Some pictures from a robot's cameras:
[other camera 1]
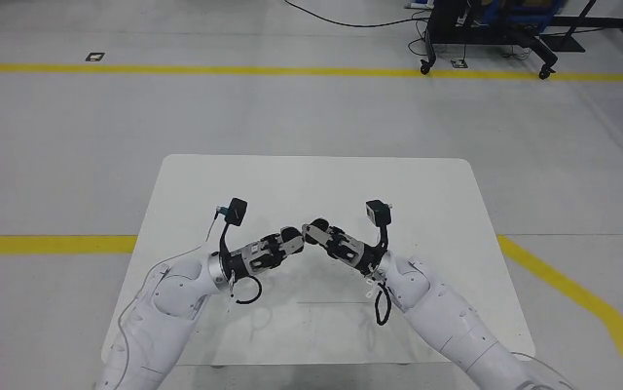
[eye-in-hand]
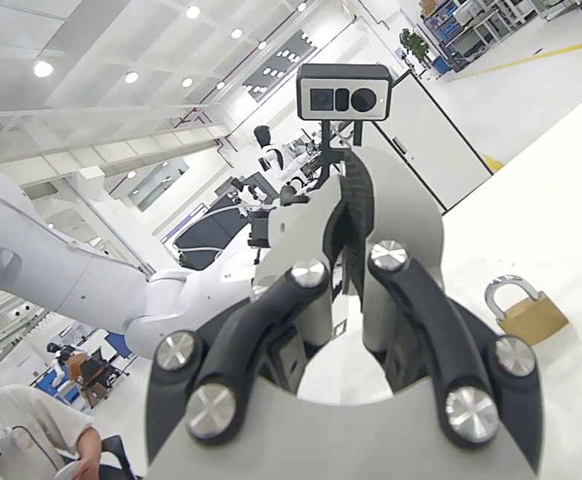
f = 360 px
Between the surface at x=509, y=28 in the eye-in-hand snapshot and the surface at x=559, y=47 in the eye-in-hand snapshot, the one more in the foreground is the surface at x=559, y=47 in the eye-in-hand snapshot.
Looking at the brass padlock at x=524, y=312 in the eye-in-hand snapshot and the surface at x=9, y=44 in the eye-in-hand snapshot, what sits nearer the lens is the brass padlock at x=524, y=312 in the eye-in-hand snapshot.
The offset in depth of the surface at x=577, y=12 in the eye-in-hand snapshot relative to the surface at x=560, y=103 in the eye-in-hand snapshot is 1.28m.
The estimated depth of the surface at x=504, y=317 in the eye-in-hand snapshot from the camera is 0.28m.
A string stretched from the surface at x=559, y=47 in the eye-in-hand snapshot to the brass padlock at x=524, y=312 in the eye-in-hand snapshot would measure 4.28m.
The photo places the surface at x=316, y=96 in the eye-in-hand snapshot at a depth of 0.25m.
